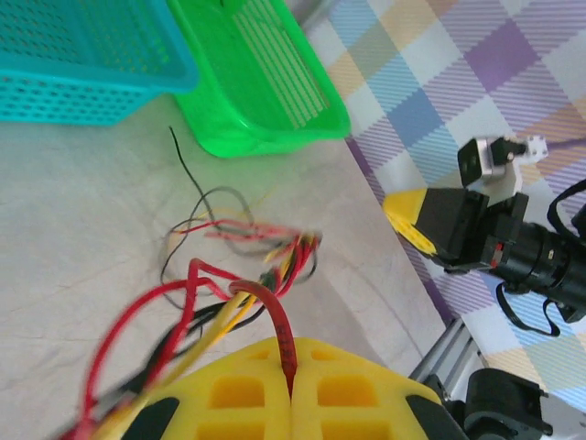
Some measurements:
i need the depth for pixel x=320, y=272
[inches] Round it.
Roughly 19 inches.
Which sits in front relative to the camera, pixel x=523, y=316 or the table at x=73, y=229?
The table at x=73, y=229.
Depth ordering question: pixel x=276, y=27 in front of pixel x=25, y=121 relative to the camera?
No
What's the spatial distance between pixel x=419, y=292 and the table at x=73, y=229 (inches)? Round it.
Somewhere around 22 inches.
